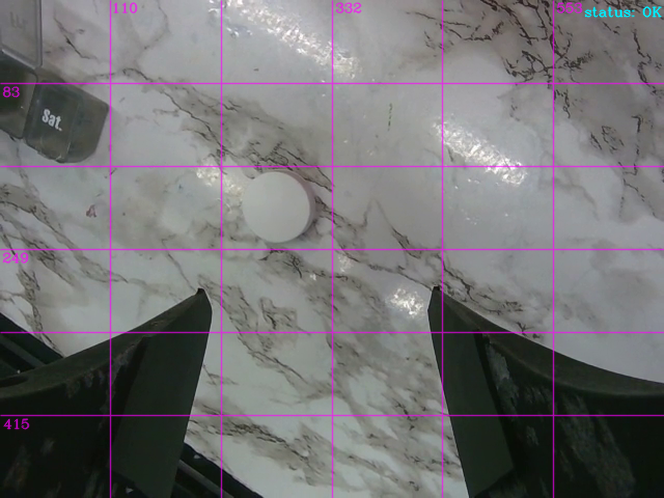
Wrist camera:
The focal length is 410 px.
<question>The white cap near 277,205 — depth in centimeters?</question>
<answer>22.0 cm</answer>
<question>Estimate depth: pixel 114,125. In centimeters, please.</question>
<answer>23.6 cm</answer>
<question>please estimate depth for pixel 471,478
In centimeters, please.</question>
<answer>10.6 cm</answer>
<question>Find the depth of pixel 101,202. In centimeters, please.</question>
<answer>25.0 cm</answer>
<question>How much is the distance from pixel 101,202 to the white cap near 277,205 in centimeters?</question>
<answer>11.8 cm</answer>
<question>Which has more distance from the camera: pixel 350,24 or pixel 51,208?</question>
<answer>Pixel 51,208</answer>
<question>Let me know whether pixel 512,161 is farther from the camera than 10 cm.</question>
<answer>Yes</answer>
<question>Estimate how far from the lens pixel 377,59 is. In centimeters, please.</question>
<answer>20.5 cm</answer>
